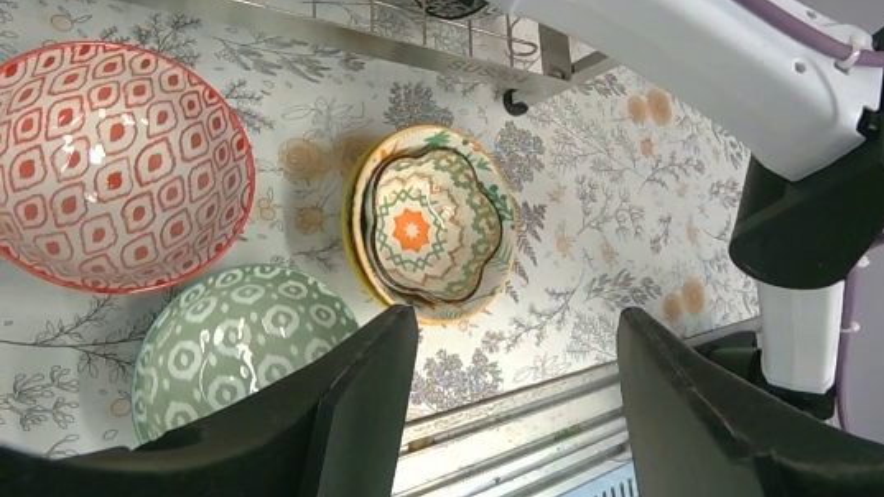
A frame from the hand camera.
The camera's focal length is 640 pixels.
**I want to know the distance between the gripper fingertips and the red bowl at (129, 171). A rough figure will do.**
0.28 meters

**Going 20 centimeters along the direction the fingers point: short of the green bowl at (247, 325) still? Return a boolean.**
false

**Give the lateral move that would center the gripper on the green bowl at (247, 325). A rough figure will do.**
0.14 meters to the left

